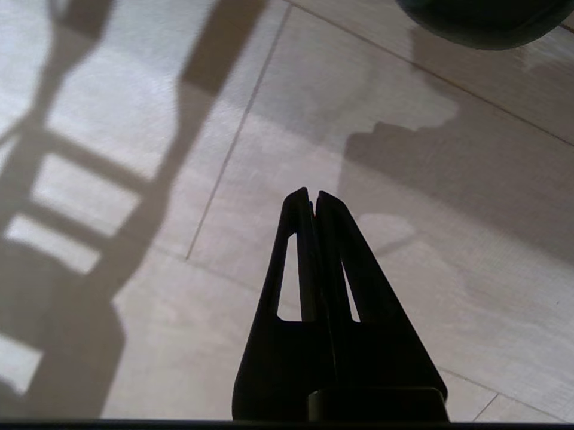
Operator: is the camera less than 10 cm away from pixel (508, 60)
(Y/N)
Robot: N
Operator: I'd like the distance from the camera to pixel (198, 389). Report lengths in centimetres. No need to be exact.
Robot: Somewhere near 34 cm.
Operator: Let me know the depth of pixel (59, 78). Report lengths in centimetres. No need to be exact.
Robot: It's about 25 cm away.
Operator: When you look at this photo, can you tell me which of the two, pixel (6, 404) or pixel (228, 318), is positioned farther away from the camera that took it?
Robot: The more distant is pixel (6, 404).
